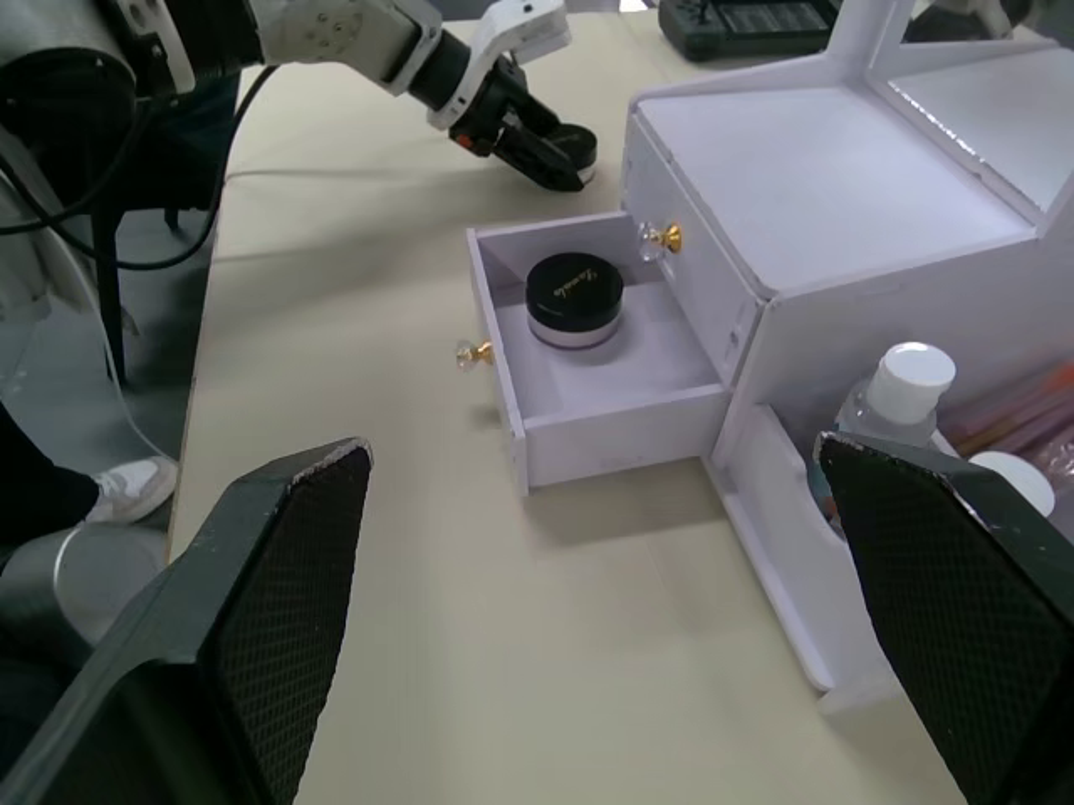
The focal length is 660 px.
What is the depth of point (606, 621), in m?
0.278
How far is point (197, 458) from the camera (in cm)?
32.9
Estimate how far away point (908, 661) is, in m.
0.081
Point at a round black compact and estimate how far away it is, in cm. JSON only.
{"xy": [573, 289], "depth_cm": 34.9}
